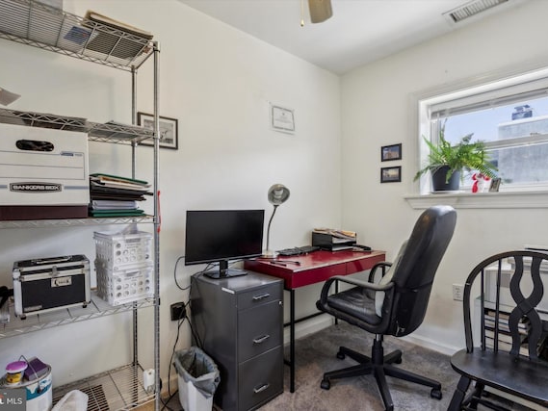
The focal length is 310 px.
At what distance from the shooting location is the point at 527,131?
225 centimetres

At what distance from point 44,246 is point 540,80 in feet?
10.7

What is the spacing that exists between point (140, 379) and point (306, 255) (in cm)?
140

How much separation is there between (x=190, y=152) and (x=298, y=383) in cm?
169

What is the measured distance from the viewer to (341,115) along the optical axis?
3.19 meters

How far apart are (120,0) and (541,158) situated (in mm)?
2911

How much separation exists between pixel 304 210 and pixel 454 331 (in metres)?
1.53

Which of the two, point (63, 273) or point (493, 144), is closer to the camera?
point (63, 273)

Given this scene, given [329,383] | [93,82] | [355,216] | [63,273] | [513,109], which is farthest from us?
[355,216]

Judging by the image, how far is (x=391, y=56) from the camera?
9.12ft

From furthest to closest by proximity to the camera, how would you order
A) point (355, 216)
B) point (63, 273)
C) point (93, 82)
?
point (355, 216) → point (93, 82) → point (63, 273)

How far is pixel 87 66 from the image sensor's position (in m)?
1.64

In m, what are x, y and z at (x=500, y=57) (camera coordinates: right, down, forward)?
(1.61, -1.05, 2.21)

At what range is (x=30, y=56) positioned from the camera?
4.85 feet

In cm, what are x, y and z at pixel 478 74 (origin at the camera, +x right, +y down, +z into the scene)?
(152, -97, 230)

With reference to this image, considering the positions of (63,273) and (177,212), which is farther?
(177,212)

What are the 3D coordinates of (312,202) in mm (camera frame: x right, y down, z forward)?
(362, -27, 2905)

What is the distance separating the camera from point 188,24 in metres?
2.02

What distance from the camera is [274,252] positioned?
7.97 ft

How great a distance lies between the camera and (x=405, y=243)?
5.46 ft

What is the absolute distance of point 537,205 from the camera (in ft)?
6.72

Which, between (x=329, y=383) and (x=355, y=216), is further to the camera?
(x=355, y=216)

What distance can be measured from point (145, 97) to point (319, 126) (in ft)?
5.47
